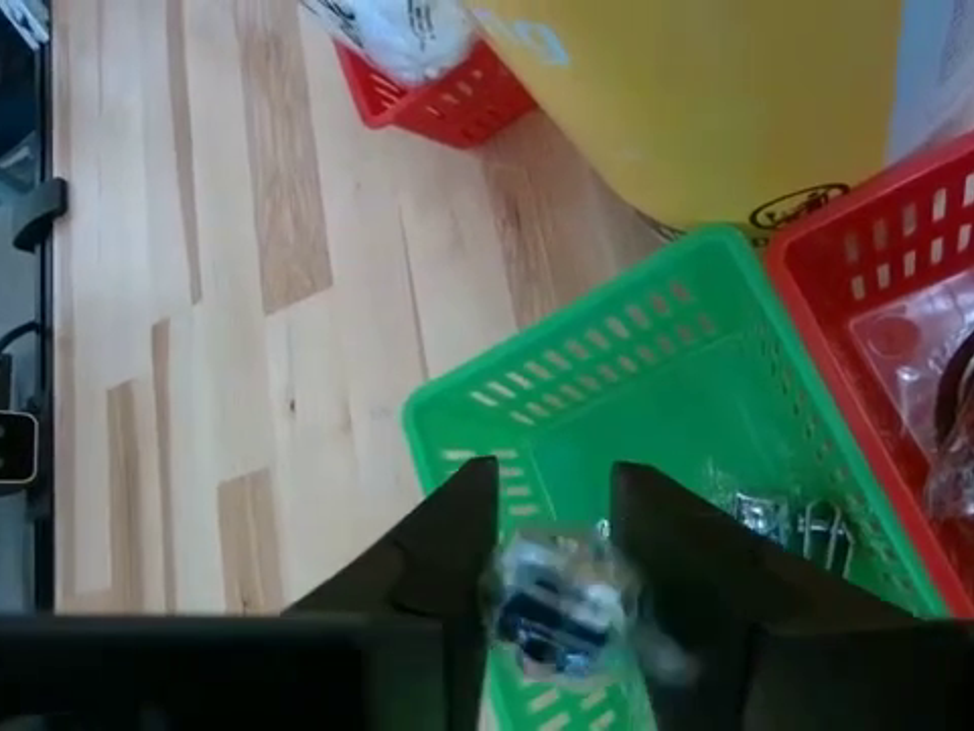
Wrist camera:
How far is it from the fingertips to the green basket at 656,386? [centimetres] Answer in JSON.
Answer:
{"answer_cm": 12.5}
